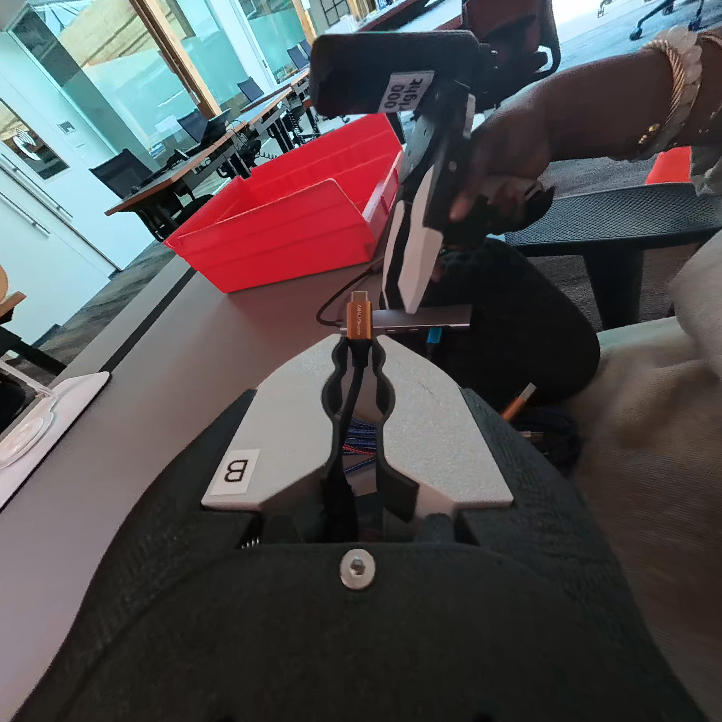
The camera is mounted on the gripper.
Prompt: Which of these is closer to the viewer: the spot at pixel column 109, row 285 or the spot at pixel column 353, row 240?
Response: spot at pixel column 353, row 240

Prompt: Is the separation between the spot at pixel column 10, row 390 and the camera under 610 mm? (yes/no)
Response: No

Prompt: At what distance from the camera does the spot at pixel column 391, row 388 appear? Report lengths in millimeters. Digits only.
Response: 102

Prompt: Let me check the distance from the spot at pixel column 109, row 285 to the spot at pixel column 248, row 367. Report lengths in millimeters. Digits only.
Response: 5144

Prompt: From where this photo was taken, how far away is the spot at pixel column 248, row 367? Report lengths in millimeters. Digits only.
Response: 330

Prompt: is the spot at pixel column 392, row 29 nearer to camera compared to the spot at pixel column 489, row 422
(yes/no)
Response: No

